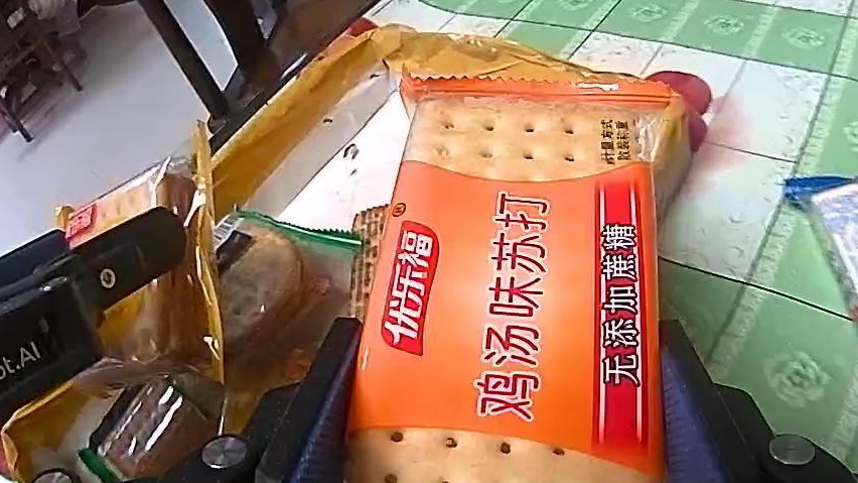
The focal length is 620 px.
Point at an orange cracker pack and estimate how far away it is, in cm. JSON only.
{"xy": [506, 447], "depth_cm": 9.5}
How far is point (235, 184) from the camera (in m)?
0.280
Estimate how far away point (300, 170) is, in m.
0.308
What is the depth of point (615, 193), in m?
0.123
